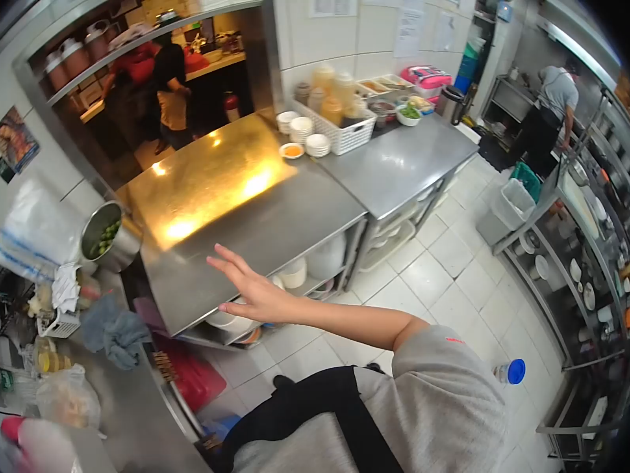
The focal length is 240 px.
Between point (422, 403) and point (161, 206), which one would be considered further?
point (161, 206)

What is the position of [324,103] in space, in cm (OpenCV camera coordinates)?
(3.4, -40.9, 66.4)

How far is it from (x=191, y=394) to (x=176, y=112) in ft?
6.056

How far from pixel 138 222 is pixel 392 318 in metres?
0.750

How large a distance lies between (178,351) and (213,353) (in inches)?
9.99

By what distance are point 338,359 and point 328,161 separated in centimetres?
98.2

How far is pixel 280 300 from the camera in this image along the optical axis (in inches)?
12.85

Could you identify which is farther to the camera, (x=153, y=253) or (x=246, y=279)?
(x=153, y=253)

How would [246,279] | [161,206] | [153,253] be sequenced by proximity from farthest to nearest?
[161,206], [153,253], [246,279]

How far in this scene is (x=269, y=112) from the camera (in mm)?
780

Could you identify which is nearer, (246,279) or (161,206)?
(246,279)

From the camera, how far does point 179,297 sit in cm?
46.9

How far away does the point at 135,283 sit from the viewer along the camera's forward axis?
845 millimetres

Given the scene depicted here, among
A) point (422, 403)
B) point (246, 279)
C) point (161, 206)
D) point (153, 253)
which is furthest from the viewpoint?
point (161, 206)

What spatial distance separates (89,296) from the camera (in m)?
0.454

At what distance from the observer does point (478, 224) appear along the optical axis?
59.39 inches

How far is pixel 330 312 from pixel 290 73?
76.3 cm

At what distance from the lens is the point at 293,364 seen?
45.15 inches

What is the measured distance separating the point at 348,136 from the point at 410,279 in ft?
3.389

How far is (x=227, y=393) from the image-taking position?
1.075 meters

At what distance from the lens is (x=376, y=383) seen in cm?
21.3

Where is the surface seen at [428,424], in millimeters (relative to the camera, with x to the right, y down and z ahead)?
(92, 142, 129)

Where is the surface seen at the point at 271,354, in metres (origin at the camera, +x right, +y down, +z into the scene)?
(-0.226, 0.625, 1.168)
